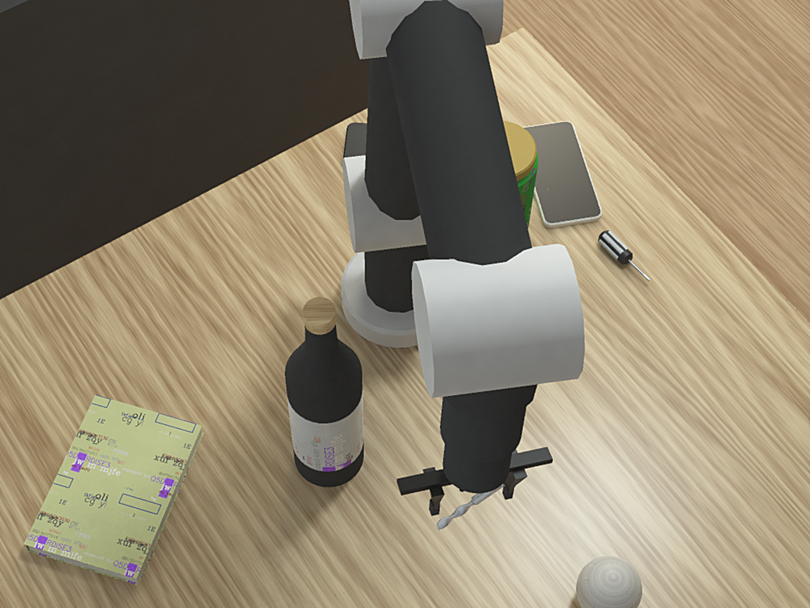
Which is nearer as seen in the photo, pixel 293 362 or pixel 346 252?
pixel 293 362

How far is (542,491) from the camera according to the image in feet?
5.143

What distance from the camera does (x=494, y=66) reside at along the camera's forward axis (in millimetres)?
1882

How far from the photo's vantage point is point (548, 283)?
1.031 metres

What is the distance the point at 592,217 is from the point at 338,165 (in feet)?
1.045

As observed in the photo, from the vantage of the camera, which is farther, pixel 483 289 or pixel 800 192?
pixel 800 192

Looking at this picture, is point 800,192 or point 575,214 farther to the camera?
point 800,192

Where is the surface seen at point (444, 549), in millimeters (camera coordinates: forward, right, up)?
(1531, 41, -258)

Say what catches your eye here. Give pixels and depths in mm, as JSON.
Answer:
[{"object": "phone", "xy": [562, 177], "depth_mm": 1779}]

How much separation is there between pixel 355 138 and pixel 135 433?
1.560ft

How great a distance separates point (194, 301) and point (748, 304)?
2.114ft

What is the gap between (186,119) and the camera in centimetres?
203.2

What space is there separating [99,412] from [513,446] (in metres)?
0.606

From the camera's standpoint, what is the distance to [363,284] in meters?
1.662

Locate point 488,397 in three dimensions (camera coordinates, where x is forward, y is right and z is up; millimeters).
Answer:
(1079, 62, -69)

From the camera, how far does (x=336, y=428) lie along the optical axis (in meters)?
1.453

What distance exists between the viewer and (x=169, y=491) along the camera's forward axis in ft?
5.054

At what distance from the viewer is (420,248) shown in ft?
5.064
